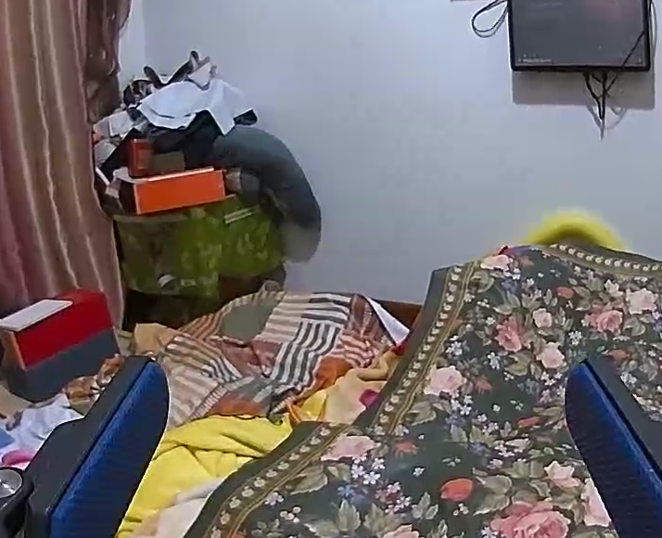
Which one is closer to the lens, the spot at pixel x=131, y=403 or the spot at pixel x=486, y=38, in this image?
The spot at pixel x=131, y=403

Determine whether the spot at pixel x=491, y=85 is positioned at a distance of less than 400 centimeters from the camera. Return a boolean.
True

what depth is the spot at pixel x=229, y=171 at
177 centimeters

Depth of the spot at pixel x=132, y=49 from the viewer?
215 centimeters

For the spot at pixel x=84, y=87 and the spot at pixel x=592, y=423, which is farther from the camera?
The spot at pixel x=84, y=87

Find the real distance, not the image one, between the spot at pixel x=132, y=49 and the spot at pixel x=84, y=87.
38 centimeters

